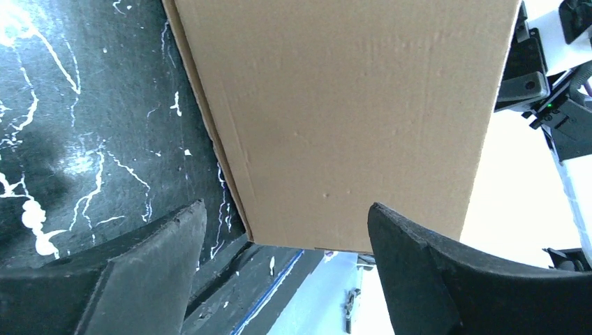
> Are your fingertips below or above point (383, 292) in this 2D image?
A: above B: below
A: above
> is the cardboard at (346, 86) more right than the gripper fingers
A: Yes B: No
A: Yes
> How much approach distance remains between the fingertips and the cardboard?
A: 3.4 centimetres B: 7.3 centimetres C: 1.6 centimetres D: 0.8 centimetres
B: 7.3 centimetres
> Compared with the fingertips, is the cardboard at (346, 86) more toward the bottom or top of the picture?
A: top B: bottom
A: top
